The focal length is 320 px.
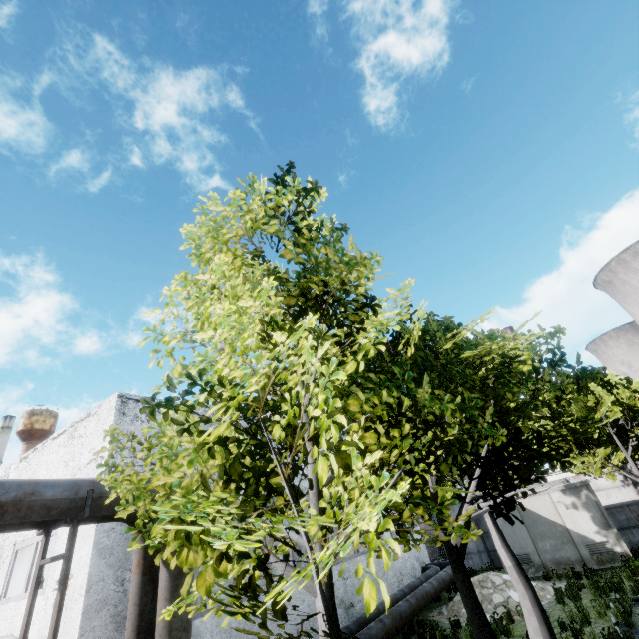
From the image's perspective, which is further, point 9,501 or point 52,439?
point 52,439

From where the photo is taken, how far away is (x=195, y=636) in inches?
296

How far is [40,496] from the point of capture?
4.84 m

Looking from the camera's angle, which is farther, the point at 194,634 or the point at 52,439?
the point at 52,439

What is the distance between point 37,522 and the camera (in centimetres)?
545

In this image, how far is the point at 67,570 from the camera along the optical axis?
4.84m

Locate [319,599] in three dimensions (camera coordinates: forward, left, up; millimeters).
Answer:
(3240, 5, -2840)

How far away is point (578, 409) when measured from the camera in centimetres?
1477

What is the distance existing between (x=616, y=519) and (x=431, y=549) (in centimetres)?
1065

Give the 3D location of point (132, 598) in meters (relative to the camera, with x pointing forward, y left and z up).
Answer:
(6.12, 3.59, -5.35)

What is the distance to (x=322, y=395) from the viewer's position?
8.66 ft

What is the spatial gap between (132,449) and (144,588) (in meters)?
3.63

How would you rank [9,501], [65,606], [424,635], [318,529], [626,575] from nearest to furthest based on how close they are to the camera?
[318,529] < [9,501] < [65,606] < [424,635] < [626,575]

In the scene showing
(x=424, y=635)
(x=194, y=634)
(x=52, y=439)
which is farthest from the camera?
(x=424, y=635)

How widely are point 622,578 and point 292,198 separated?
18.4 metres

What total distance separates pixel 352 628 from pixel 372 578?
414cm

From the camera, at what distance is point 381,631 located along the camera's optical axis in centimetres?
948

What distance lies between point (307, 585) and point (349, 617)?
37.2 feet

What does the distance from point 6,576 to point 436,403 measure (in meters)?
12.3

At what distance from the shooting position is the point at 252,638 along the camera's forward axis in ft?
28.0

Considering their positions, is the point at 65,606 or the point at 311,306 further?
the point at 65,606

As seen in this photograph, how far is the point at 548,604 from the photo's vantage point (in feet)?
39.6

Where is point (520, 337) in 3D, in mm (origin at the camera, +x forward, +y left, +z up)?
(5781, -3640, -334)
